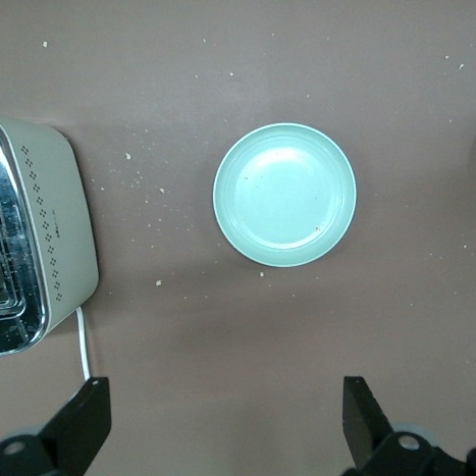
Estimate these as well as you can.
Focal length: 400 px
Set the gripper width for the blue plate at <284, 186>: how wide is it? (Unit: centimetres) around 20.0 cm
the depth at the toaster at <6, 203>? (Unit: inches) around 14.7 in
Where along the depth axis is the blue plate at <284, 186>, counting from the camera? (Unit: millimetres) around 563 mm
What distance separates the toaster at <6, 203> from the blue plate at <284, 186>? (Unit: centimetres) around 34.1 cm
